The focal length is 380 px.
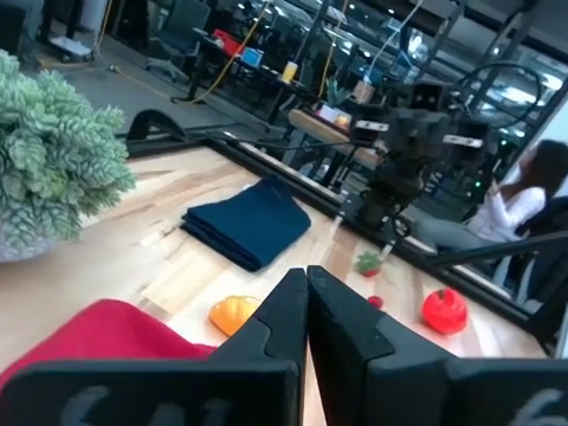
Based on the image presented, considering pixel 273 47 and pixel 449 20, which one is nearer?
pixel 449 20

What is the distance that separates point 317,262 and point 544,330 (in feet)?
1.574

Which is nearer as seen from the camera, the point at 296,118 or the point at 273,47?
the point at 296,118

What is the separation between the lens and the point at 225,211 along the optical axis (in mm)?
529

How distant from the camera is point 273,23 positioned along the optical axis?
3.877 metres

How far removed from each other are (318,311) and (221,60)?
14.386 feet

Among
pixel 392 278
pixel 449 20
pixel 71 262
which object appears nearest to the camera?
pixel 71 262

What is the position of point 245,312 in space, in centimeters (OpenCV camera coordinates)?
(-3.4, 8.8, 33.6)

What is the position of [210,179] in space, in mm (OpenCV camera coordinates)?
(-127, -57, 649)

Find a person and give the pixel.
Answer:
[525, 191]

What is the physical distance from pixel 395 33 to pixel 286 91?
113.0cm

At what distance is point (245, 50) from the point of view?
12.992 feet

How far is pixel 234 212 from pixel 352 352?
48.6cm

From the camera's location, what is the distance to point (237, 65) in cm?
405.8

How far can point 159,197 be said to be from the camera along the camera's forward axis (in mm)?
506

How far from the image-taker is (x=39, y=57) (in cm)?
331.5

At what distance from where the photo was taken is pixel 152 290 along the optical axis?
0.344 m

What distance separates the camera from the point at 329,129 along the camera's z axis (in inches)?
84.80
